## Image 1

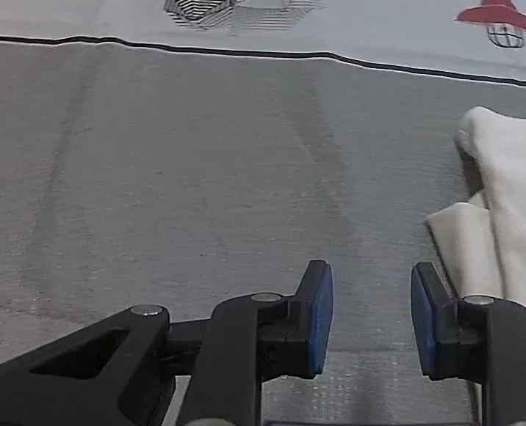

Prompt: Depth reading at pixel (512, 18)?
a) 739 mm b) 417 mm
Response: b) 417 mm

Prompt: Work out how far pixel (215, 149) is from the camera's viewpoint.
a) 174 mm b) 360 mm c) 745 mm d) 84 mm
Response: b) 360 mm

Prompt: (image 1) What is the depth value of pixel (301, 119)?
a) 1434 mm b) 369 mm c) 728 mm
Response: b) 369 mm

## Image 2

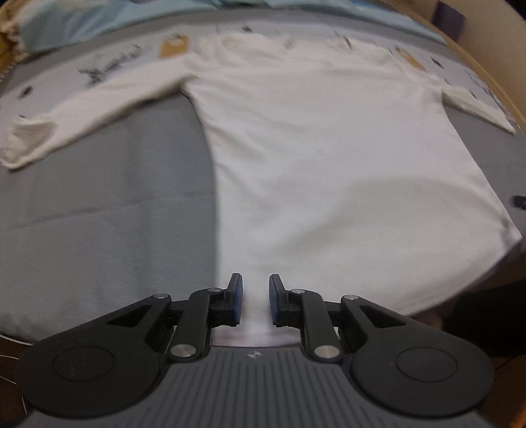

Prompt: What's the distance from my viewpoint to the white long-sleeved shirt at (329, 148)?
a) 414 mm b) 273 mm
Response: b) 273 mm

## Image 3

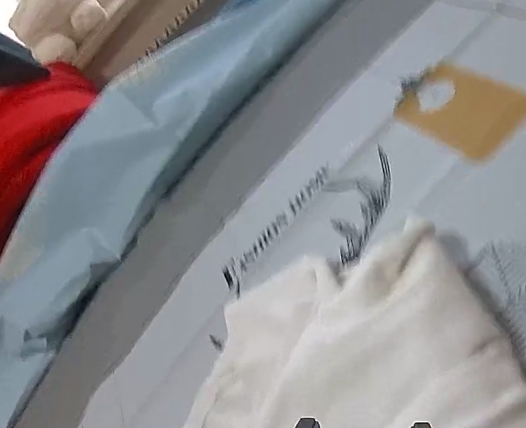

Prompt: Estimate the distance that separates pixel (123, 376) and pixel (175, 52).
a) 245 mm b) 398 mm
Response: b) 398 mm

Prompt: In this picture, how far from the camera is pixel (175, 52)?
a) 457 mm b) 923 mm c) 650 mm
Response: c) 650 mm

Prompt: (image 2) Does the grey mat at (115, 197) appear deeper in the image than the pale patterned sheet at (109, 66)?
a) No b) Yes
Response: a) No

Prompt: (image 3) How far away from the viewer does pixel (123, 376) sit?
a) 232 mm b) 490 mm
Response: b) 490 mm

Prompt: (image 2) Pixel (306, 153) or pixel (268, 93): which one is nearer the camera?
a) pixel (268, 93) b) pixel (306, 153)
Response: b) pixel (306, 153)

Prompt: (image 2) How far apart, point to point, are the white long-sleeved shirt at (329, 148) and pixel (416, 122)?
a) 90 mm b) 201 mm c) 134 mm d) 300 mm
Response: b) 201 mm

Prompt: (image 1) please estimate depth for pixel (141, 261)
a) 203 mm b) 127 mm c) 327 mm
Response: c) 327 mm

